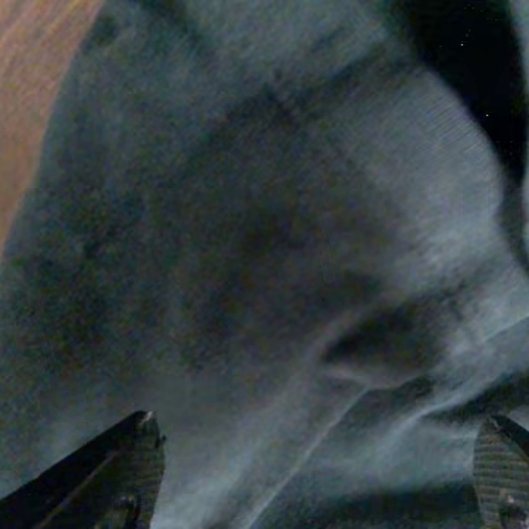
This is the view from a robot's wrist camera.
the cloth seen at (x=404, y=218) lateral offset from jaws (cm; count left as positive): -2
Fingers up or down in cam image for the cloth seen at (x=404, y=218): up
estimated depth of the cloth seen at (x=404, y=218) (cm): 10
